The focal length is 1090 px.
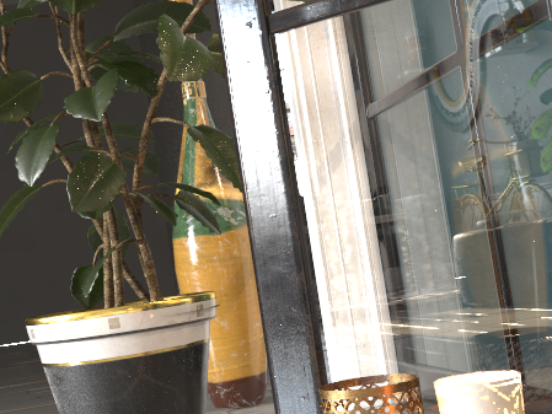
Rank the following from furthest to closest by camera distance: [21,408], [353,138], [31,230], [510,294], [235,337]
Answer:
[31,230], [21,408], [235,337], [353,138], [510,294]

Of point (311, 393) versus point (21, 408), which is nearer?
point (311, 393)

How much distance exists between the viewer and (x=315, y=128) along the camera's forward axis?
4.86 feet

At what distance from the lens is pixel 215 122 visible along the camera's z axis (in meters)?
5.31

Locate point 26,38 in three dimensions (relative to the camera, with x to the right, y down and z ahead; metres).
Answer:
(-1.95, -1.32, 8.37)

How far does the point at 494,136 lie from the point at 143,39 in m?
7.09

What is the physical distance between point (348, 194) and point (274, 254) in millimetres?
139

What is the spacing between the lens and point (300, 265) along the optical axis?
1491 mm

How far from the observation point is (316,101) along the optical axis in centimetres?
148

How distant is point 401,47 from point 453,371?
0.41 m

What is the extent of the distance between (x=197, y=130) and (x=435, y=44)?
649mm

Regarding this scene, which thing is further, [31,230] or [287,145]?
[31,230]

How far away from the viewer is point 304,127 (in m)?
1.49

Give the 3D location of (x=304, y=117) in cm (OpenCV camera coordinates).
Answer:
(4, -12, 149)

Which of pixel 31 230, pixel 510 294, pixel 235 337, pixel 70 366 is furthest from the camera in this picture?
pixel 31 230

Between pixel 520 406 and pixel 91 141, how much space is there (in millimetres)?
1177

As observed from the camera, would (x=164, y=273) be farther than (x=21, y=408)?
Yes

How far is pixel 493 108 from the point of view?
1.35 meters

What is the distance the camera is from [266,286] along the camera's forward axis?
60.0 inches

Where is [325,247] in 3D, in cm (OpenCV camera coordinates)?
(7, 5, 148)

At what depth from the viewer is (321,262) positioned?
148cm

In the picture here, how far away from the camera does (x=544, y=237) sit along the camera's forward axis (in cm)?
132

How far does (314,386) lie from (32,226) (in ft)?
23.1
